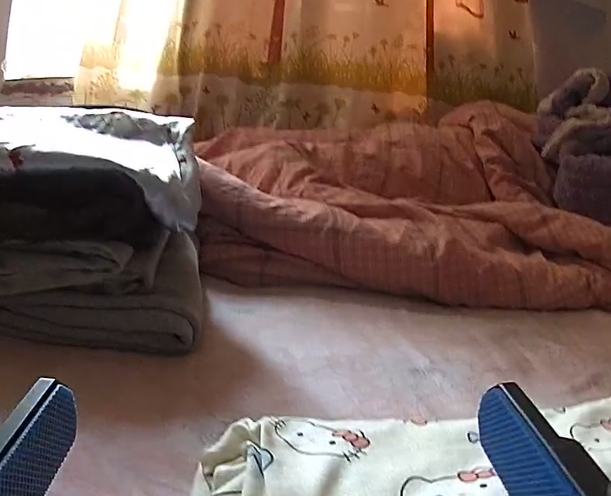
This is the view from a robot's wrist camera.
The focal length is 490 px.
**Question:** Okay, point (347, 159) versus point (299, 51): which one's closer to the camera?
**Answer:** point (347, 159)

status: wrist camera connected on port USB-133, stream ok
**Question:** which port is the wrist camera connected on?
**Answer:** USB-133

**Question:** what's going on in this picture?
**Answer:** a gripper with two blue fingers is over a bed with a crumpled pink cover, some folded bedding on the left, and a cartoon cat print cloth in front, with curtains behind.

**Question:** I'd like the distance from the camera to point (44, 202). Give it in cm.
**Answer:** around 32 cm

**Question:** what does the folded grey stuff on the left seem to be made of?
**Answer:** soft fabric

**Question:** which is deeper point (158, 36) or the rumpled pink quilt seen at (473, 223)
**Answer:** point (158, 36)

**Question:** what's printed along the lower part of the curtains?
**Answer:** grass and flowers

